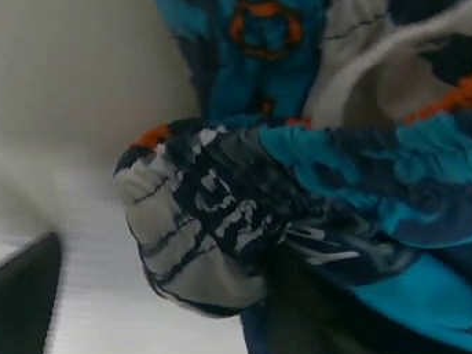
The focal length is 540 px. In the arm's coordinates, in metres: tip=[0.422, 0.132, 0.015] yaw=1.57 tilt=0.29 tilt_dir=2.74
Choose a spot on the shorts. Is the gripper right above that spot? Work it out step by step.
Shorts: pixel (208, 225)
Where the gripper would land: (155, 228)
Offset right in the image ≈ 0.009 m
Offset up in the image ≈ 0.028 m
Image right, in the arm's axes = (cos(yaw), sin(yaw)) = (cos(1.57), sin(1.57)) = (0.001, 1.000)
Image up, in the arm's axes = (-sin(yaw), cos(yaw)) = (-1.000, 0.001)
Move = offset right × image right + offset up × image up = 0.009 × (0.001, 1.000) + 0.028 × (-1.000, 0.001) = (-0.028, 0.009) m
Target = tip + move = (0.422, 0.132) + (-0.028, 0.009) = (0.394, 0.141) m
Distance to move = √((-0.028)² + 0.009²) = 0.029 m
Lined up (within 0.02 m)? 0.029 ≥ 0.02, so no
